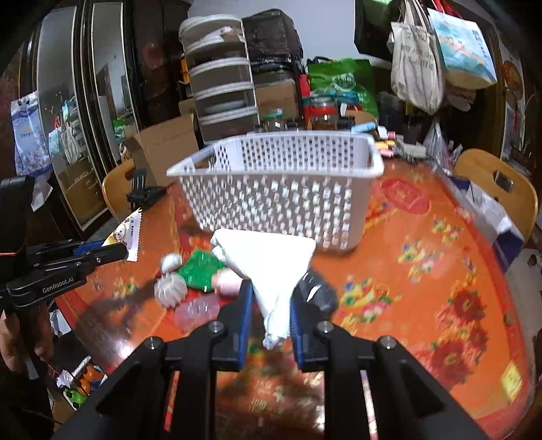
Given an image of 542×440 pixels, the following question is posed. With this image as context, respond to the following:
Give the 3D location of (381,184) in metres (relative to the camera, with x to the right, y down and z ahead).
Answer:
(0.261, -0.111, 0.422)

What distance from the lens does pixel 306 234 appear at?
270 millimetres

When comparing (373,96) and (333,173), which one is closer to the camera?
(333,173)

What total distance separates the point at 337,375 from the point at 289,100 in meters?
1.171

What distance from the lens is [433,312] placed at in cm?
17.4

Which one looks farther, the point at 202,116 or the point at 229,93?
the point at 202,116

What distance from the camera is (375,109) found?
0.906 meters

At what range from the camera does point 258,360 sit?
0.178 metres

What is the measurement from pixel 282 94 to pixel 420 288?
108.1 cm

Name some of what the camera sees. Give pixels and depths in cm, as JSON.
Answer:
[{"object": "white folded cloth", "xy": [271, 264], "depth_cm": 13.1}]

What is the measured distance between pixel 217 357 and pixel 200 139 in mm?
920

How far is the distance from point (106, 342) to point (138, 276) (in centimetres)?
13.2

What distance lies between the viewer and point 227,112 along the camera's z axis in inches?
25.42

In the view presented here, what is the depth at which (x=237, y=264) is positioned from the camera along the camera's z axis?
13.6 cm

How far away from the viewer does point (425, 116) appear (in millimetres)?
647

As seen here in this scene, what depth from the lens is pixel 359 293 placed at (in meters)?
0.223

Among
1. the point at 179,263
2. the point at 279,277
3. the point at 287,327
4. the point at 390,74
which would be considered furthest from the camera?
the point at 390,74

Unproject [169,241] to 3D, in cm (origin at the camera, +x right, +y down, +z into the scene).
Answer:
(-18.6, 1.7, 36.2)
